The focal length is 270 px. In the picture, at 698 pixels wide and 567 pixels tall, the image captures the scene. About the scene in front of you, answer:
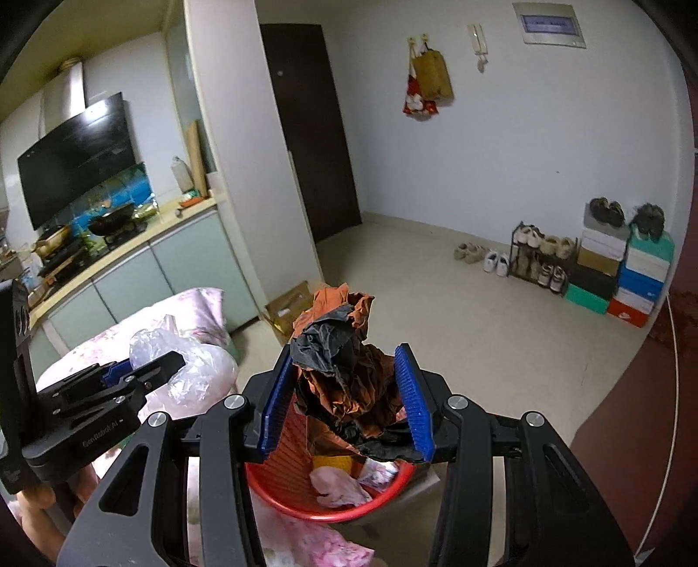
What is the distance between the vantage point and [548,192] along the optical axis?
1183 mm

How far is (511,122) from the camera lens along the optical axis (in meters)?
1.133

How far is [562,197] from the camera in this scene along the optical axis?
3.674 feet

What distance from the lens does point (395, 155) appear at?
1924 millimetres

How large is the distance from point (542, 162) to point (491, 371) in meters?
1.198

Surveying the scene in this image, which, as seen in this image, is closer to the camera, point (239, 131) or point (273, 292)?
point (239, 131)

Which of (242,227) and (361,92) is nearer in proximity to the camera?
(242,227)

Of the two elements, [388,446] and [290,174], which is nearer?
[388,446]

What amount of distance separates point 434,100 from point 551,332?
1570 mm

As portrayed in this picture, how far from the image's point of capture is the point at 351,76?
1.715m

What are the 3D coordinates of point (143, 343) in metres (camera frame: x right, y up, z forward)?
(-0.159, -0.045, 0.163)

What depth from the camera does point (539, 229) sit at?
52.89 inches

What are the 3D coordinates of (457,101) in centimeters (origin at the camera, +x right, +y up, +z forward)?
(70.4, 117.3, 130.0)

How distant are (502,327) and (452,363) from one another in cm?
34.6

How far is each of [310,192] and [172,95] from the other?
139.4 centimetres

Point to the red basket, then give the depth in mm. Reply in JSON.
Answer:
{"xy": [271, 489], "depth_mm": 217}

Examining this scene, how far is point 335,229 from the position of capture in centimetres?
245.4

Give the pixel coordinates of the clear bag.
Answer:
(192, 362)

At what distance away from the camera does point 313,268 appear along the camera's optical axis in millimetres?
1343
